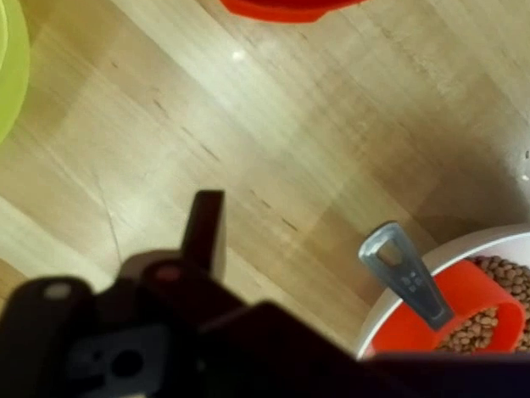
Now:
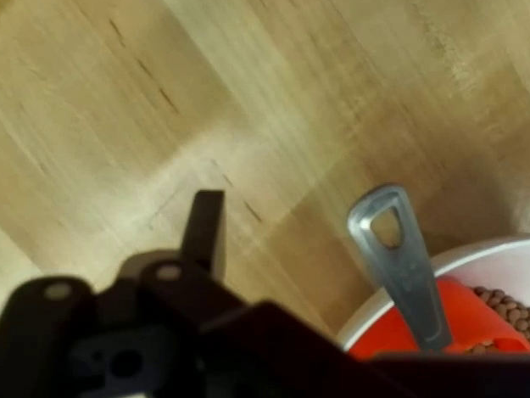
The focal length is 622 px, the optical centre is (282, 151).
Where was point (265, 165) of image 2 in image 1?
[294, 187]
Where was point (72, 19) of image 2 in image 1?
[125, 105]
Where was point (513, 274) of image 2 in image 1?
[510, 247]
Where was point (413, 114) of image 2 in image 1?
[409, 128]
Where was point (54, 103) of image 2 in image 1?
[122, 170]
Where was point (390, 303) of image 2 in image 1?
[401, 298]
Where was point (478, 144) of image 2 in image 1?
[467, 142]
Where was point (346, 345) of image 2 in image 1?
[373, 333]
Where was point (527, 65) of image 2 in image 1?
[501, 73]
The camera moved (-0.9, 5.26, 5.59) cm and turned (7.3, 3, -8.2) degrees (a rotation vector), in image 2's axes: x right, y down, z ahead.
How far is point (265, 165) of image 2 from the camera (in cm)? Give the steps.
Match in image 1: (294, 187)
Lens distortion: small
With the camera's turn undone = (294, 187) rotated by (-7.3, -3, 8.2) degrees = (250, 266)
Parallax in y = 266 − 165 = 101 px
Pixels from centre = 266 − 151 = 115 px
Depth = (focal length × move down − pixels from centre × move ahead) / parallax = (622 × 5.26 − 115 × 5.59) / 101 = (3271.72 − 642.85) / 101 = 2628.87 / 101 = 26.0 cm
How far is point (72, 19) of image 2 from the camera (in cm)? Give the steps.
Match in image 1: (125, 105)
Lens distortion: small
With the camera's turn undone = (125, 105) rotated by (-7.3, -3, 8.2) degrees = (93, 159)
Parallax in y = 159 − 19 = 140 px
Pixels from centre = 159 − 151 = 8 px
Depth = (focal length × move down − pixels from centre × move ahead) / parallax = (622 × 5.26 − 8 × 5.59) / 140 = (3271.72 − 44.72) / 140 = 3227 / 140 = 23.1 cm
